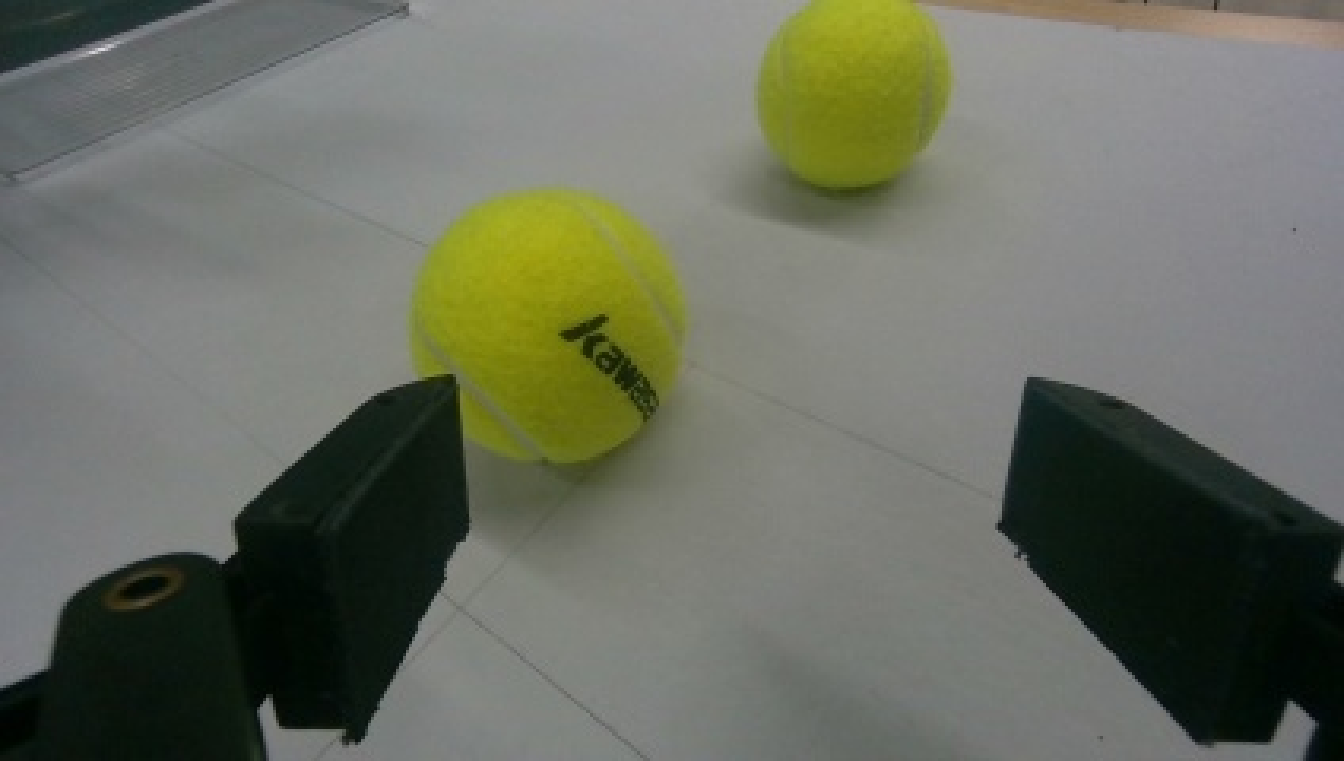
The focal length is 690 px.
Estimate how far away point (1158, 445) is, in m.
0.075
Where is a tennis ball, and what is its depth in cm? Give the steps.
Location: (546, 305)
Opposite edges: (413, 326), (683, 326)
Span in pixels = 683 - 413 = 270 px
True span ≈ 6.1 cm
Distance = focal length × true span / span in pixels = 690 × 6.1 / 270 = 15.6 cm
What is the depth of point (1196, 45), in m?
0.325
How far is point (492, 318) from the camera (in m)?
0.142
